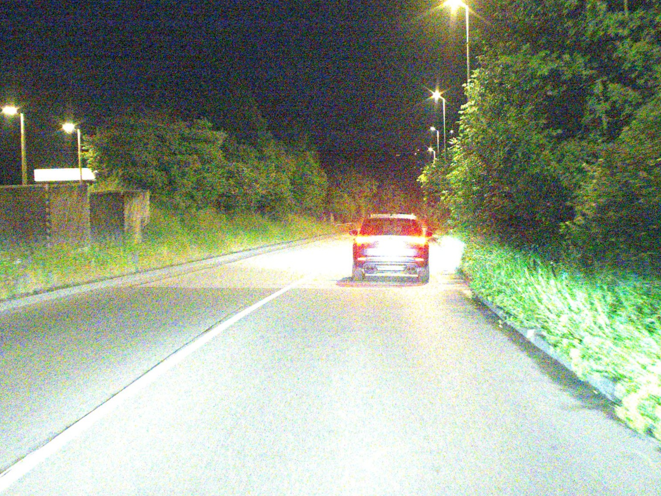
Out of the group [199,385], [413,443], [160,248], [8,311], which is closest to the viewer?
[413,443]

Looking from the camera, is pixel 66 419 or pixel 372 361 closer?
pixel 66 419

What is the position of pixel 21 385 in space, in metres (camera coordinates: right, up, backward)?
(-2.77, -1.22, -13.35)

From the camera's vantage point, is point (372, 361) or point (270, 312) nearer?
point (372, 361)

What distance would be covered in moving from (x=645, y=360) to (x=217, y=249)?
119ft

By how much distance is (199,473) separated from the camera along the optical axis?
878 cm

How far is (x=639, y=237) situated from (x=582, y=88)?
8012 mm

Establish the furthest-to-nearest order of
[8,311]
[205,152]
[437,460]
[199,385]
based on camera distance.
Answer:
1. [205,152]
2. [8,311]
3. [199,385]
4. [437,460]

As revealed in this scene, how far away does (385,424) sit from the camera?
36.0ft

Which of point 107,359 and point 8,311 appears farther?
point 8,311

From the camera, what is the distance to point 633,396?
11028 millimetres

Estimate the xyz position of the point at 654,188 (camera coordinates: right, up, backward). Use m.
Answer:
(2.44, 0.45, -11.20)

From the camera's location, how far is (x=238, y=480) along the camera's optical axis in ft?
28.3

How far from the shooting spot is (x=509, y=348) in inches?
686

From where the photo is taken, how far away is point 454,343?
18.0 m

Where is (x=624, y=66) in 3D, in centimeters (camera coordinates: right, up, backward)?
(383, 234, -1941)

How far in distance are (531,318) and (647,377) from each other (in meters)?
7.92

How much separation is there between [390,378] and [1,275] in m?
12.4

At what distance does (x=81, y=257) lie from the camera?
29.6m

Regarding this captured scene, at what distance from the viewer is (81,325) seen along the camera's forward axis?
2052cm

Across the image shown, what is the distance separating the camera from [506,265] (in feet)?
79.1

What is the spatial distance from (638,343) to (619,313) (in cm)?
189

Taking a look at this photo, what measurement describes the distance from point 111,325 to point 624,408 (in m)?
10.3
